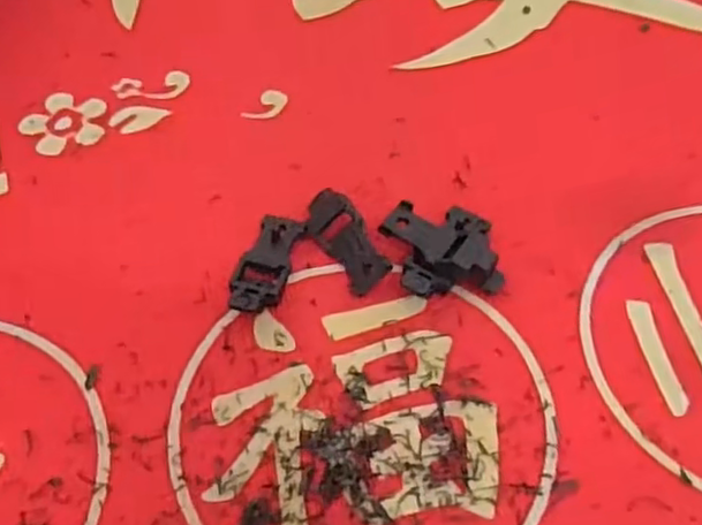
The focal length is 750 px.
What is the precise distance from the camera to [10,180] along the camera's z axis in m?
0.357

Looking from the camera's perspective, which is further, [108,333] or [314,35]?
[314,35]

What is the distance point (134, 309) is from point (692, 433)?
22.5 centimetres

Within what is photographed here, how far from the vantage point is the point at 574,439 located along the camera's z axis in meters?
0.280

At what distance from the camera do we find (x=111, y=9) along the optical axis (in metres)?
0.434

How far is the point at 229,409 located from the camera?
0.286 m

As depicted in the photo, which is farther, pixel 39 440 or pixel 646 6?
pixel 646 6

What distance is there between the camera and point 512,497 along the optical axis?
26.6 centimetres

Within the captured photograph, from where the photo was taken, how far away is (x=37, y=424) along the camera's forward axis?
0.282 m

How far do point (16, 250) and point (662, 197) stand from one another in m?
0.296

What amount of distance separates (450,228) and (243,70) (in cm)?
15.5

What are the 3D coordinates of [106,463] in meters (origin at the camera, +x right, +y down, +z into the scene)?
(-0.090, 0.074, 0.274)

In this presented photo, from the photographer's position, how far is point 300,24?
42.7 centimetres

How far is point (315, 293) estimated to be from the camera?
31.7 centimetres

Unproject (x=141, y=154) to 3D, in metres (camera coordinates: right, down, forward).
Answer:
(-0.104, -0.053, 0.367)

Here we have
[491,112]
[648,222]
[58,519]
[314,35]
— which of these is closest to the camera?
[58,519]

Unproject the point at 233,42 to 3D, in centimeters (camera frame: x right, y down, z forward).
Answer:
(-6.6, -12.4, 41.8)

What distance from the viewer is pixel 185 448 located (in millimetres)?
277

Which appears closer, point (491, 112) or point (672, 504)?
point (672, 504)

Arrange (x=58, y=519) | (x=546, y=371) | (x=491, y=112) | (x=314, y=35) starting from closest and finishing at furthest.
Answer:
(x=58, y=519) → (x=546, y=371) → (x=491, y=112) → (x=314, y=35)

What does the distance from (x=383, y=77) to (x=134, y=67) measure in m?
0.136

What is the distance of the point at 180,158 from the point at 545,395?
20.3 cm

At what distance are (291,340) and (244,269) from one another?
38 millimetres
